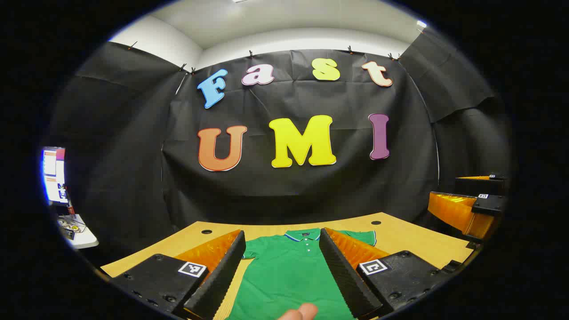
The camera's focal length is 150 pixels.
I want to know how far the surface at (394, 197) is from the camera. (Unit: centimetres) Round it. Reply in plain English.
Relative to the camera, the surface at (394, 197) sits at a depth of 64 centimetres.

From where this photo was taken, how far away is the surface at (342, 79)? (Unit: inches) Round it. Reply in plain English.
Looking through the camera, the surface at (342, 79) is about 27 inches away.

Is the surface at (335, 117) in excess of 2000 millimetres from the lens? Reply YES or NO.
NO

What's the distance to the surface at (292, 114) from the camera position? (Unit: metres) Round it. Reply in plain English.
In camera coordinates, the surface at (292, 114) has a depth of 0.68 metres.

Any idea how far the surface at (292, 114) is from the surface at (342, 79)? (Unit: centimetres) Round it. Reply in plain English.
Measured point to point, the surface at (292, 114) and the surface at (342, 79) are 43 centimetres apart.

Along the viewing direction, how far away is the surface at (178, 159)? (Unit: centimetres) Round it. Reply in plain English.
From the viewpoint of this photo, the surface at (178, 159) is 69 centimetres away.

